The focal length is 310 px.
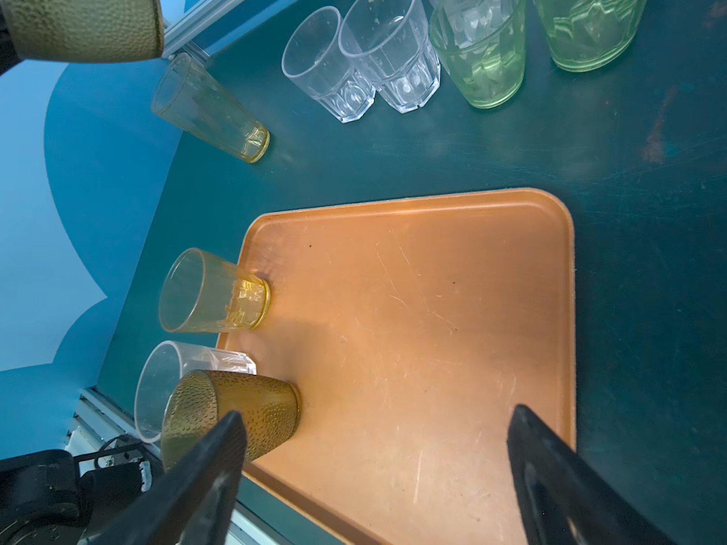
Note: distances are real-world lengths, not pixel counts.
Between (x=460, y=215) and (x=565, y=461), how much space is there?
0.722ft

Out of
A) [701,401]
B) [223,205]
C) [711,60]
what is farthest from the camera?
[223,205]

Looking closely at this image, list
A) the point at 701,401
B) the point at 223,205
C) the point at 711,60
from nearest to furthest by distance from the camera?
the point at 701,401 < the point at 711,60 < the point at 223,205

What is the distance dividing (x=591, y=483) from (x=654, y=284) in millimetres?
188

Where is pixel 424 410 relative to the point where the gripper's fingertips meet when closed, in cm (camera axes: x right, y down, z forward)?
(4.8, 5.8, 15.2)

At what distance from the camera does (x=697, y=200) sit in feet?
0.619

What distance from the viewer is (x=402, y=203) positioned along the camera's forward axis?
11.78 inches

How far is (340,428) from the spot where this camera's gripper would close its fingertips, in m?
0.210

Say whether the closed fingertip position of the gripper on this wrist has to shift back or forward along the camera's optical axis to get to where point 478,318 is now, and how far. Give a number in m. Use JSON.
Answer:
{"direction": "forward", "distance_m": 0.145}

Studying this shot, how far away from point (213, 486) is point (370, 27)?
14.56 inches

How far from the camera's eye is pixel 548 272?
0.223 m

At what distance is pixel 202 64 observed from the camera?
72.1cm

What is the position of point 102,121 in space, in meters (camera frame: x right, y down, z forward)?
(-0.515, -0.281, 0.597)

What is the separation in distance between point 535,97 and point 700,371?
220mm

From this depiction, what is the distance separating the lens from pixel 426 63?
0.296m

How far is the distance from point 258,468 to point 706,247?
40.1cm

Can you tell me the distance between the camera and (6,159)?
1.675ft

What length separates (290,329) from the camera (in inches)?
13.81

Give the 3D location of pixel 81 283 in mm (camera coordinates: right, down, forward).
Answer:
(-537, 18, 598)

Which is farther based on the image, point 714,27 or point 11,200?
point 11,200

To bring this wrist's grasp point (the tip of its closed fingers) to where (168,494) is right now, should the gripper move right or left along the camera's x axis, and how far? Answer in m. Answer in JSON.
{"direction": "left", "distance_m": 0.041}

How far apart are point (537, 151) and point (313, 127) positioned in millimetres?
298

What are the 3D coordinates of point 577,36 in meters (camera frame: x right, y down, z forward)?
(0.161, -0.166, 0.216)

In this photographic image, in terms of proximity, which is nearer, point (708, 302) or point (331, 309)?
point (708, 302)

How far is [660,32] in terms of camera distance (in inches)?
8.61

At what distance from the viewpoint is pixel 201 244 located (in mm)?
513

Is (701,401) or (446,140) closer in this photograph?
(701,401)
